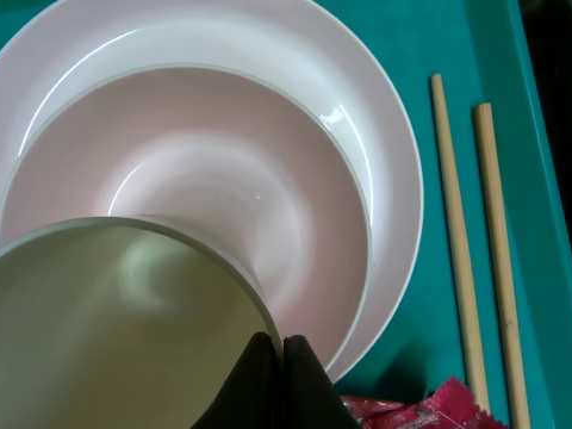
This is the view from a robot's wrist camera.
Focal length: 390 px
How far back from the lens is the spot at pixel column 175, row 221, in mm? 161 mm.
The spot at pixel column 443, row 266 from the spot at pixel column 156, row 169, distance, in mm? 137 mm.
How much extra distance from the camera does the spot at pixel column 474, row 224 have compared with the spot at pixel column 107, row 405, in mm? 68 mm.
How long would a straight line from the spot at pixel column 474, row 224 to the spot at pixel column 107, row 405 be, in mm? 166 mm.
